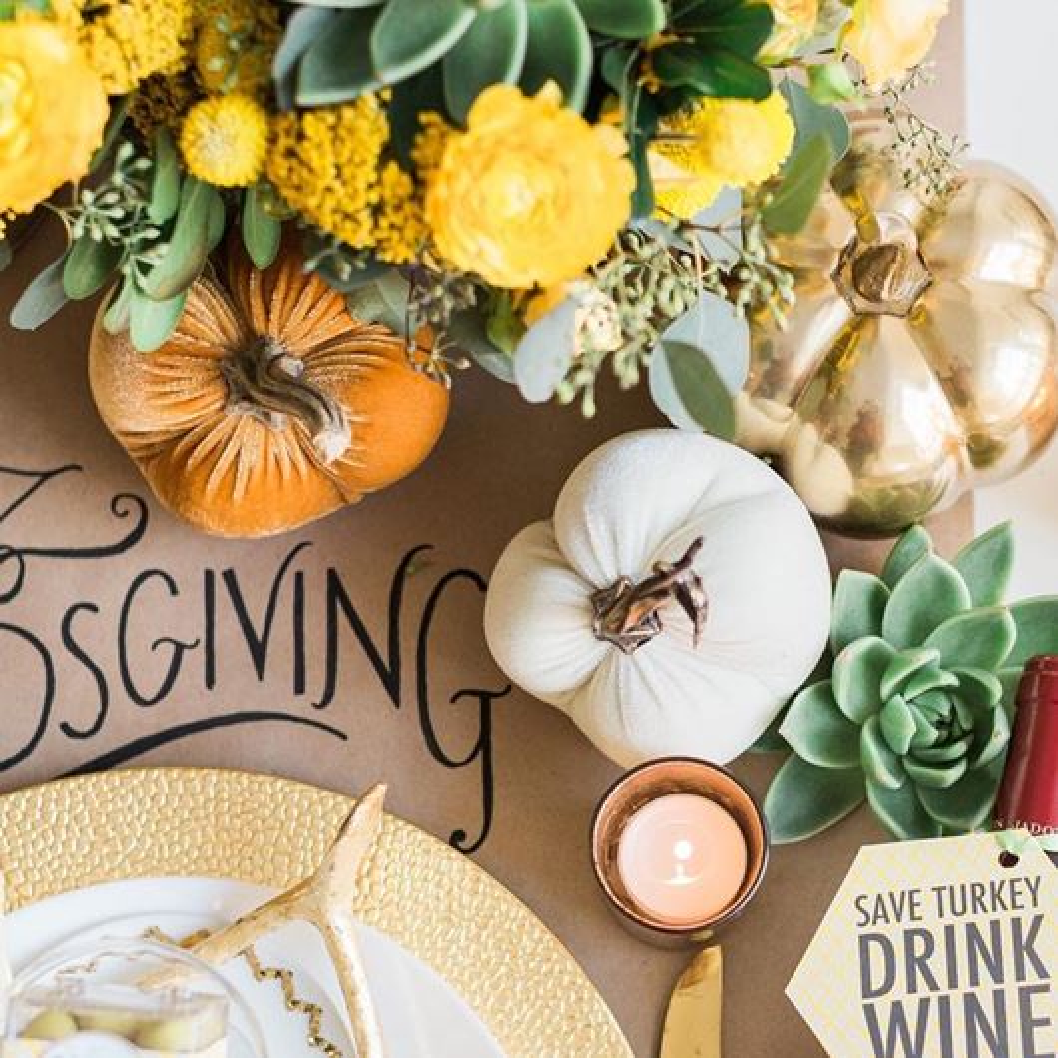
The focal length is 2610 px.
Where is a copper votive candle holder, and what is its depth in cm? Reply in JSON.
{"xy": [645, 795], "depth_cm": 92.5}
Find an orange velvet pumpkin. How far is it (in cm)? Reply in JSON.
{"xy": [266, 404], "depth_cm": 90.2}
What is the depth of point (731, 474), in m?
0.916
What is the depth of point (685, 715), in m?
0.908
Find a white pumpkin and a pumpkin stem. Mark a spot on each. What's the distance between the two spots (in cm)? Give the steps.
White pumpkin: pixel (653, 625), depth: about 88.1 cm
Pumpkin stem: pixel (284, 396), depth: about 89.6 cm
Gap in the image plane: about 14.9 cm
Depth gap = 89.6 - 88.1 = 1.5 cm
Straight-line distance = sqrt(gap in the image plane^2 + depth gap^2) = sqrt(14.9^2 + 1.5^2) = 15.0 cm
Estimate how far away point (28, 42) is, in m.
0.747
